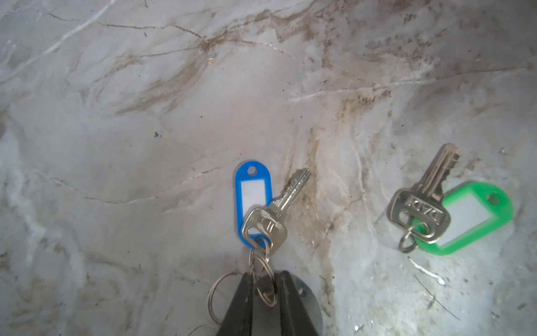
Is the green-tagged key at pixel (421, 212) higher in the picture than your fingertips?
Yes

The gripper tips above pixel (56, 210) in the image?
No

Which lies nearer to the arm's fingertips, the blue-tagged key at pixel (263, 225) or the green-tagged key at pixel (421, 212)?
The blue-tagged key

